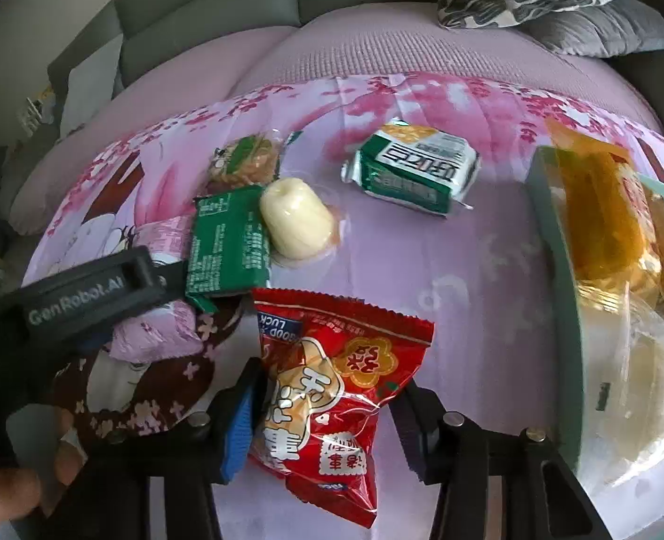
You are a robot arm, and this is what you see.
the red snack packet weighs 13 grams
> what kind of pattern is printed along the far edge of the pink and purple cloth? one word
floral
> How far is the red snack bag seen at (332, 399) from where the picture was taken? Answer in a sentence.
The distance from the camera to the red snack bag seen at (332, 399) is 8.6cm.
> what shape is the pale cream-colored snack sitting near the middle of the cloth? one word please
oval
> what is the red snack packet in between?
it's between the two black gripper jaws.
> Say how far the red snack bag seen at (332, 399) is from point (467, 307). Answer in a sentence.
The red snack bag seen at (332, 399) and point (467, 307) sit about 7.8cm from each other.
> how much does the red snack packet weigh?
the red snack packet weighs 13 grams.
